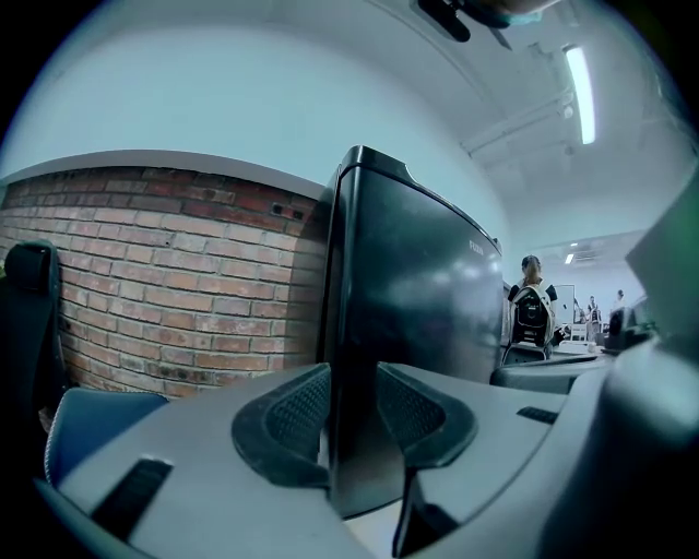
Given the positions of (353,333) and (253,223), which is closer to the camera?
(353,333)

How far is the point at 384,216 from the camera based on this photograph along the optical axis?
0.466 ft

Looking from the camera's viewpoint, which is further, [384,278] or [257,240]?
[257,240]

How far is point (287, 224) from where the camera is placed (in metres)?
0.548

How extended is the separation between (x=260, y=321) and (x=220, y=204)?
415 millimetres

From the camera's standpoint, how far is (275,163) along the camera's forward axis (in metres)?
0.408

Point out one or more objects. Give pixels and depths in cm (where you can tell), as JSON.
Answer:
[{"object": "brick wall", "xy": [165, 285]}, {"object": "fridge", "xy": [415, 285], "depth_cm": 15.0}, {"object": "person", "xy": [532, 307]}]

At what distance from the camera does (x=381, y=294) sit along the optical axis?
0.454ft

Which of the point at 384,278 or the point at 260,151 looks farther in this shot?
the point at 260,151

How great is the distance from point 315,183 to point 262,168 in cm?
16.9

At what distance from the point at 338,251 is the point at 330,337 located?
0.243 feet

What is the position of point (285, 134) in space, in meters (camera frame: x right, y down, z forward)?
(-0.226, -0.504, 0.423)

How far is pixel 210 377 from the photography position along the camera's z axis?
38.4 centimetres

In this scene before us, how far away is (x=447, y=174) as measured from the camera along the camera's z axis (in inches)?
37.44

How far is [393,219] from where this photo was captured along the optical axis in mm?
145

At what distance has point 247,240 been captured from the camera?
1.571ft

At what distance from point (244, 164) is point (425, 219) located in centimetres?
53.2

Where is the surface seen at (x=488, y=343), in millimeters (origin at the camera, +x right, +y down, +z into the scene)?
(239, 106, 232)
